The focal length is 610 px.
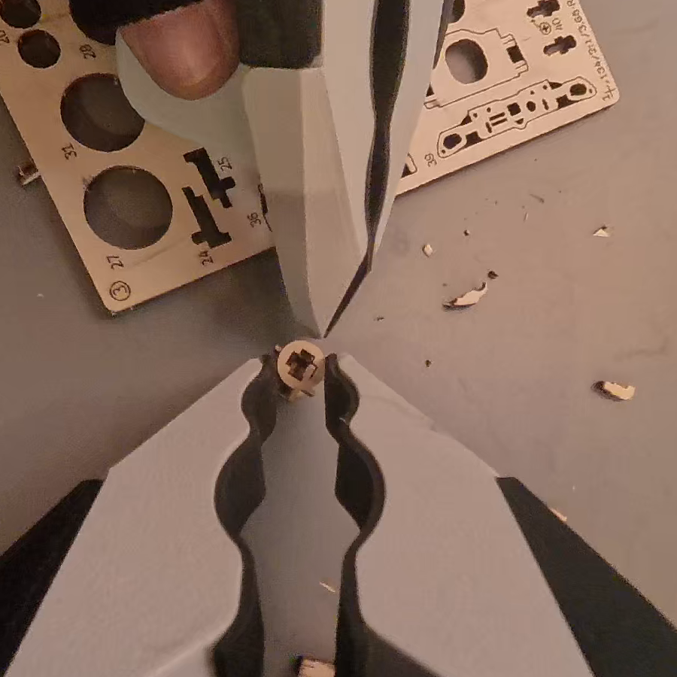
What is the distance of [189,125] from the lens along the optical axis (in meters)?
0.14

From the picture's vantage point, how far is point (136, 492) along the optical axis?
88mm

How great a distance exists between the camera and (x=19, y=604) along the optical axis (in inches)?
2.66

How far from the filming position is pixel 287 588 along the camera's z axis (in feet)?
0.51

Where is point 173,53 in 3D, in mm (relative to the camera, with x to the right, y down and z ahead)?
(-31, -51, 117)

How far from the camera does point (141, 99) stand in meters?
0.14

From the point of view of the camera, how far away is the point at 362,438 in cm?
10.2

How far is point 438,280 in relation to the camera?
0.595 ft

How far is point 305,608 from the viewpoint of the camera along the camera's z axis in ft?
0.51

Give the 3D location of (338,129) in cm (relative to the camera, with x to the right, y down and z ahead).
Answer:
(-0.1, -3.7, 11.7)

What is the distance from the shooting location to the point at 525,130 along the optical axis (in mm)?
194
